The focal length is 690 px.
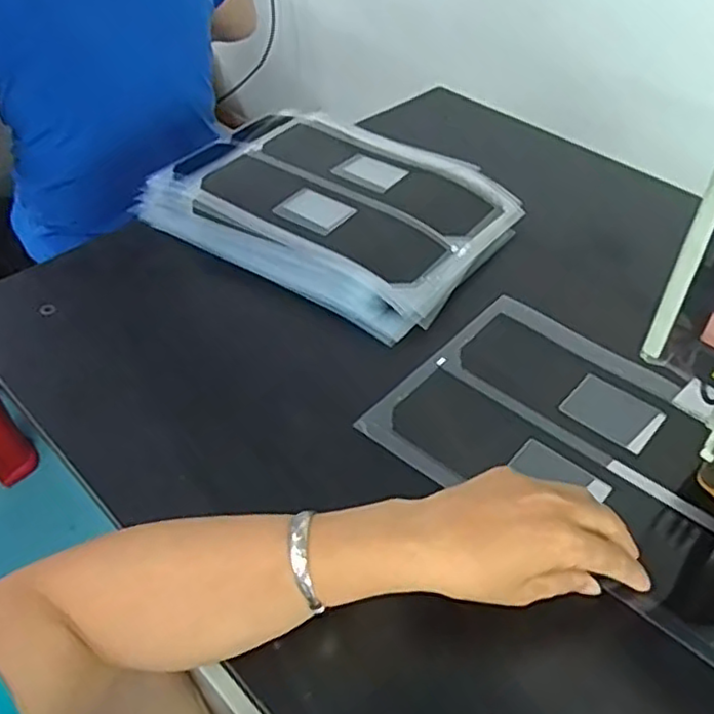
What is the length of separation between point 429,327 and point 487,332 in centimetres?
5.3

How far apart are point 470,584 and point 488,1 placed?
4.210ft

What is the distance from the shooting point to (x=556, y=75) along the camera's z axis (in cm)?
140.4

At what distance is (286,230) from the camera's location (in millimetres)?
651

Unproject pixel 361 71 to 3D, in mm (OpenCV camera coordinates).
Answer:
(10, -628, 1519)

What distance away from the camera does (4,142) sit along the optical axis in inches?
34.77

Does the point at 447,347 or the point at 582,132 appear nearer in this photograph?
the point at 447,347

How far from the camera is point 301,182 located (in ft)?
2.241

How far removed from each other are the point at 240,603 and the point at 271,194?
414 millimetres

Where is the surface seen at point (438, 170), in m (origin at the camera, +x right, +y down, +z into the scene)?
(0.086, -0.196, 0.730)

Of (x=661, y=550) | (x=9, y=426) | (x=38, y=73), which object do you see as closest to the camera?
(x=661, y=550)

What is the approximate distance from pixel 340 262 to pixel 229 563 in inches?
12.55

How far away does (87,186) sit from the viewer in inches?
37.02

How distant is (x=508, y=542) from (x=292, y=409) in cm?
21.0

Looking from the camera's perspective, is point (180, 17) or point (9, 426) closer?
point (180, 17)

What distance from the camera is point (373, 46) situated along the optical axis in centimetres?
148.4

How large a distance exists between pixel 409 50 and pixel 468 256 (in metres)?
0.977

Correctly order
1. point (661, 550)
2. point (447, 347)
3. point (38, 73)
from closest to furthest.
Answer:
point (661, 550) < point (447, 347) < point (38, 73)

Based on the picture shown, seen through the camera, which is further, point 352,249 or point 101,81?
point 101,81

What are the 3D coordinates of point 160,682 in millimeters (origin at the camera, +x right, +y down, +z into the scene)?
(-135, 223, 474)

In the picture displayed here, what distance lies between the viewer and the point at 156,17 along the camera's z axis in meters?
0.917

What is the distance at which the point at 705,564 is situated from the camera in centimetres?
51.0

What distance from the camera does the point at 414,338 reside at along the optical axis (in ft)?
1.965
